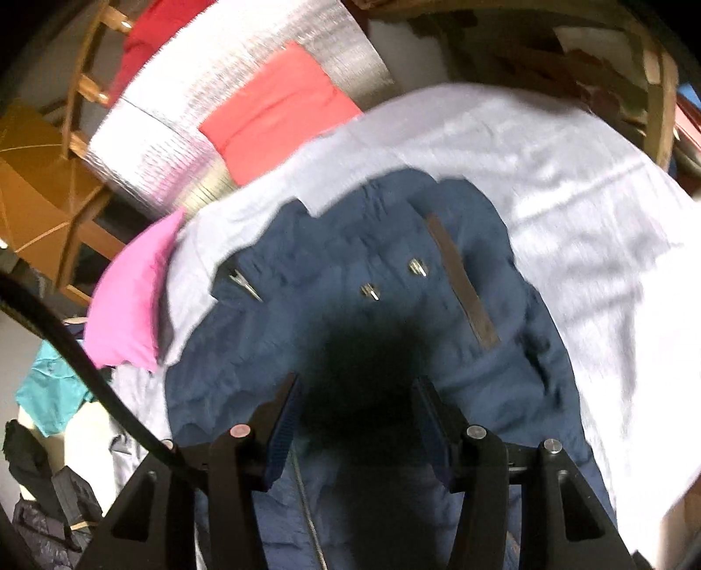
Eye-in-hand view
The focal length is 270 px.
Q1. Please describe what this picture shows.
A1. A black two-fingered gripper is positioned above a navy blue jacket spread out on a pale sheet, with brightly coloured cushions and wooden furniture nearby.

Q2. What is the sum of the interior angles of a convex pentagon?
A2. The interior angles of a convex pentagon sum to 540 degrees.

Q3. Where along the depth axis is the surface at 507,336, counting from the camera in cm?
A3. ~15.1 centimetres

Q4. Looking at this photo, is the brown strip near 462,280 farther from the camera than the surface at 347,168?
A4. no

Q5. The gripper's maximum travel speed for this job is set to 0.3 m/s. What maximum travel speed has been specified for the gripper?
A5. 0.3 m/s

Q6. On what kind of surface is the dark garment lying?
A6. It is lying on a bed-like surface covered with a pale grey-white sheet.

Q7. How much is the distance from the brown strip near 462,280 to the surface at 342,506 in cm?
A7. ~18.8 centimetres

